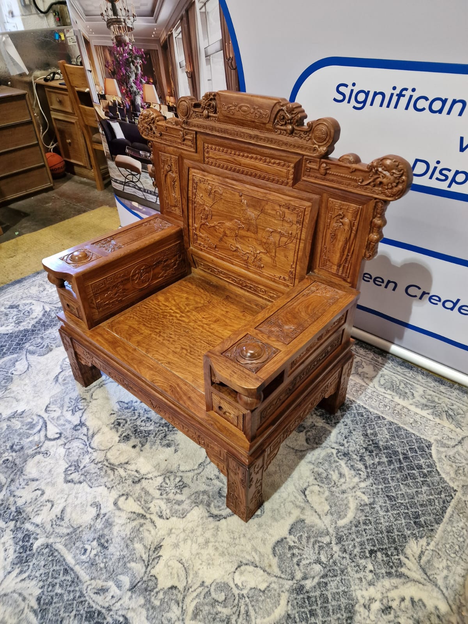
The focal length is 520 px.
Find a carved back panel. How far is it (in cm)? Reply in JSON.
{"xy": [268, 190], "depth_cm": 152.6}
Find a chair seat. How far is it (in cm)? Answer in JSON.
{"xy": [179, 328], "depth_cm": 166.4}
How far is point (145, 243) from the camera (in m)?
1.73
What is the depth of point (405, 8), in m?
1.48
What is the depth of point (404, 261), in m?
1.88
